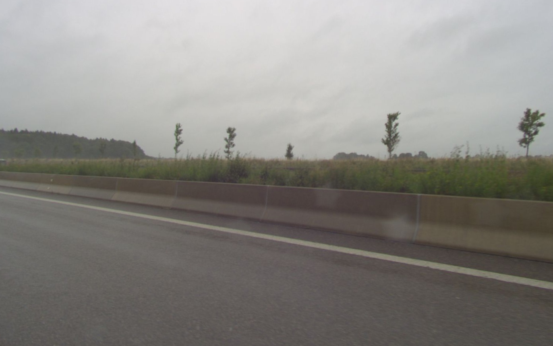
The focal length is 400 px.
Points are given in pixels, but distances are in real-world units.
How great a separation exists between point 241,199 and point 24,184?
49.6 feet

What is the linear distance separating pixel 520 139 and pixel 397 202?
24838 mm

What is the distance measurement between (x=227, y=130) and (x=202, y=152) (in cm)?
3462

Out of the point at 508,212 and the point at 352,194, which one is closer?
the point at 508,212

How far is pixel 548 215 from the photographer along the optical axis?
18.4ft

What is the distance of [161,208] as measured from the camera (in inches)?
450

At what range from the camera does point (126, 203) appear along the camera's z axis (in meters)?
12.7

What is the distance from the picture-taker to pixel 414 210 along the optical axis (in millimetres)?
6935

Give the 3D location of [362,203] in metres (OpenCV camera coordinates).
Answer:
(1.61, 0.56, 7.46)

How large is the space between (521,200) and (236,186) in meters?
6.06

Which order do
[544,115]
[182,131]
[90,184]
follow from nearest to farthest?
[90,184], [544,115], [182,131]

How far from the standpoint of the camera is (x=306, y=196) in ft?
27.3

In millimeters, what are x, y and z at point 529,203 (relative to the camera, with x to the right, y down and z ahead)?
(3652, 429, 5766)

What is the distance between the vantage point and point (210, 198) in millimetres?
10377

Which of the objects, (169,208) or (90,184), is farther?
(90,184)

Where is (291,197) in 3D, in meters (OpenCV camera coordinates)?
(0.32, 0.52, 8.66)

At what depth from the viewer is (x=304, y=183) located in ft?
30.4

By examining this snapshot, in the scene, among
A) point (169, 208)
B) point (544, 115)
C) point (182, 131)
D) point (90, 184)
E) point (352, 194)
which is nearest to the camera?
point (352, 194)

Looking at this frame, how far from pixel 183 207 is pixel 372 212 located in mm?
5470

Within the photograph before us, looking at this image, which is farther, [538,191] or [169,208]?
[169,208]

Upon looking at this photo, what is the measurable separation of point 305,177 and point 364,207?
7.67ft

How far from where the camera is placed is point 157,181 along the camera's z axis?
12.0 metres

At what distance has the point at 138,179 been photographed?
44.4 feet
